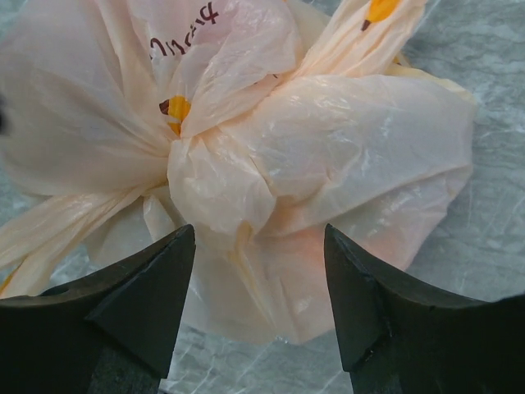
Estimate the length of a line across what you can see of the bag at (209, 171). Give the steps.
Real size ~ 23.7 cm
Edge pixels: (9, 171), (472, 171)
Apparent size = 472 - 9 = 463 px
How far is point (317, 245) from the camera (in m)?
0.164
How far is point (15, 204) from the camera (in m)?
0.285
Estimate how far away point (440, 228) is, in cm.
23.8
